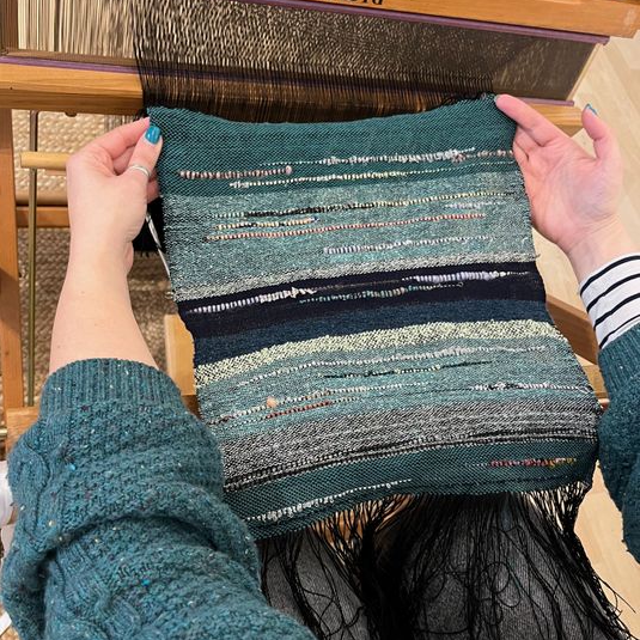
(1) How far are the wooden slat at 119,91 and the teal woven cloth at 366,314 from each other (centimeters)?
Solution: 36.9 centimeters.
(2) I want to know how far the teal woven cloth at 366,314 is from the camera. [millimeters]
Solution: 1216 millimeters.
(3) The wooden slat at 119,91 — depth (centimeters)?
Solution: 117.9 centimeters.
